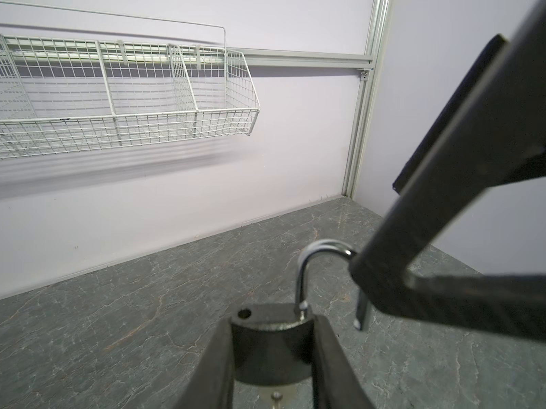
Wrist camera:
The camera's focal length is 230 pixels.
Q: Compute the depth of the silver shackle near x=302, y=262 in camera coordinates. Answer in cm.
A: 9.4 centimetres
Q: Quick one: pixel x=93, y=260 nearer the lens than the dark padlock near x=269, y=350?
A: nope
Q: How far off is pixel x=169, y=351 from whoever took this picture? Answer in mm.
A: 348 millimetres
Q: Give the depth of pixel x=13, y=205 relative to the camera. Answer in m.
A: 0.405 metres
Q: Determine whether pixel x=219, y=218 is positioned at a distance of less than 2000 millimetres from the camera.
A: yep
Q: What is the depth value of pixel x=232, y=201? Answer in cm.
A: 63.6 centimetres
